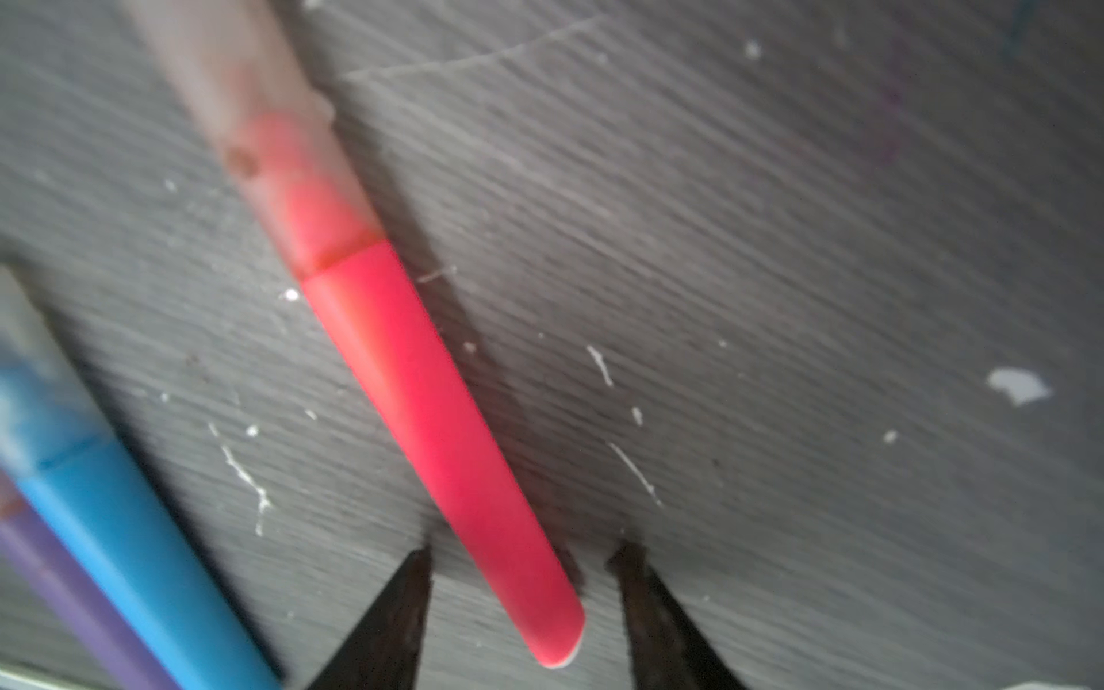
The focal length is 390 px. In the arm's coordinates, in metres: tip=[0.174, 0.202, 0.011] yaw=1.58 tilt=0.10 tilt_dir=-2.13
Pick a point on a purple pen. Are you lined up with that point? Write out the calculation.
Purple pen: pixel (101, 640)
Spot straight below the gripper: (524, 568)
Gap right in the image ≈ -0.105 m
Gap up in the image ≈ -0.017 m
Image right, in the arm's axes = (cos(yaw), sin(yaw)) = (cos(1.58), sin(1.58)) = (-0.009, 1.000)
Image up, in the arm's axes = (-sin(yaw), cos(yaw)) = (-1.000, -0.009)
Move = gap right * image right + gap up * image up = -0.105 * (-0.009, 1.000) + (-0.017) * (-1.000, -0.009) = (0.018, -0.105) m
Goal = tip + move = (0.174, 0.202) + (0.018, -0.105) = (0.192, 0.097) m
Length of the move = sqrt(0.018^2 + (-0.105)^2) = 0.107 m
Lined up (within 0.02 m)? 0.107 >= 0.02, so no
